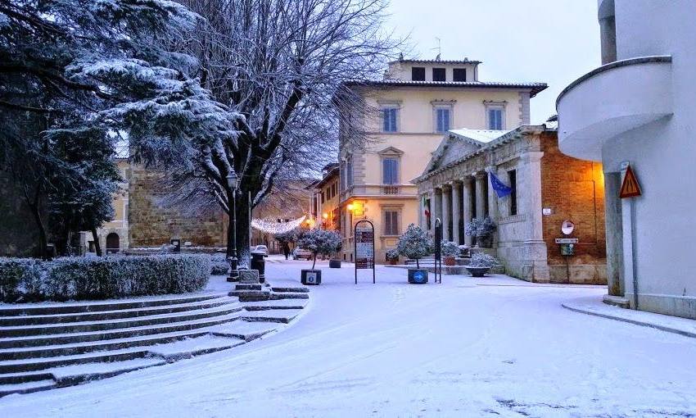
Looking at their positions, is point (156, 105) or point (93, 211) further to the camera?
point (93, 211)

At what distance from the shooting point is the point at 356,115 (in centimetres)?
1775

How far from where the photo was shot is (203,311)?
9969mm

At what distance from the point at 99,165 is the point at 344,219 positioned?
2663 centimetres

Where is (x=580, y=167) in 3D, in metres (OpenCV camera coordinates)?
(8.86, -1.57, 21.80)

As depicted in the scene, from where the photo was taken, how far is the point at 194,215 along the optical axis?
37562mm

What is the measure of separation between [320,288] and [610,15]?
10294 mm

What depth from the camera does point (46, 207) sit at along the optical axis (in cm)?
1878

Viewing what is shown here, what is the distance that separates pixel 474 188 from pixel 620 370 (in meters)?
23.2

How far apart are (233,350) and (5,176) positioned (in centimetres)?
1176

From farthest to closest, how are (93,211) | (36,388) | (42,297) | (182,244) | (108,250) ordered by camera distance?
(108,250) > (182,244) > (93,211) > (42,297) > (36,388)

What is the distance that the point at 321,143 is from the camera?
21109 millimetres

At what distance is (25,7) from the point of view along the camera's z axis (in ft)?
34.9

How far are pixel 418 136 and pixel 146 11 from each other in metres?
30.5

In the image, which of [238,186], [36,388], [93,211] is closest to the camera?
[36,388]

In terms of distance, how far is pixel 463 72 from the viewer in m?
41.1

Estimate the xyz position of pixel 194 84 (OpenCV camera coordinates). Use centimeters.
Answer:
(-260, -212, 971)

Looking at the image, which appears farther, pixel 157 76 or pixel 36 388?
pixel 157 76

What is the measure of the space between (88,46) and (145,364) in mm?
6179

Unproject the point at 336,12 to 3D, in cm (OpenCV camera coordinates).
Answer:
(-34, -569, 1662)

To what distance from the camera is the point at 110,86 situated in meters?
9.74

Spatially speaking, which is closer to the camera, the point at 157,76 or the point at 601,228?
the point at 157,76

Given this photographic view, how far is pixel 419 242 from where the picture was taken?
70.8 ft
